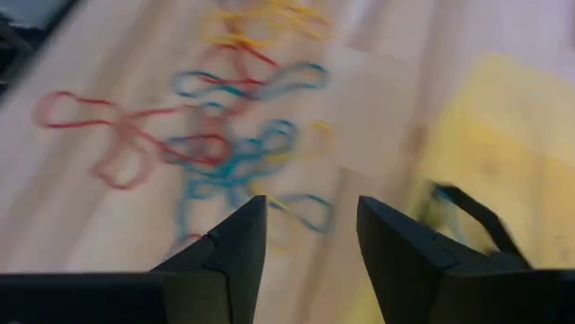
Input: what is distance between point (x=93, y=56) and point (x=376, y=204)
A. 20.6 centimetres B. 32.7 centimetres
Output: B
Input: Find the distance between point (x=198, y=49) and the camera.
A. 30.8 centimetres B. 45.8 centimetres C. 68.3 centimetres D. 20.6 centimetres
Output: A
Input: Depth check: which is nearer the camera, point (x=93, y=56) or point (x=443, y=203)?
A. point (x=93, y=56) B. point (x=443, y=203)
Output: B
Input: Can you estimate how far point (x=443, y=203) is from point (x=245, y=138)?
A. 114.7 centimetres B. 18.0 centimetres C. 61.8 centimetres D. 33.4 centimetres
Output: B
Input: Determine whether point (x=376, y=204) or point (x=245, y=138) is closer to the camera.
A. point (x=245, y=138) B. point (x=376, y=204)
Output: B
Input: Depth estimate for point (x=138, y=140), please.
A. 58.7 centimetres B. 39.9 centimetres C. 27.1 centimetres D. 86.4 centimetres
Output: C
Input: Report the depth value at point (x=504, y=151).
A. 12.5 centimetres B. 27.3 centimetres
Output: B
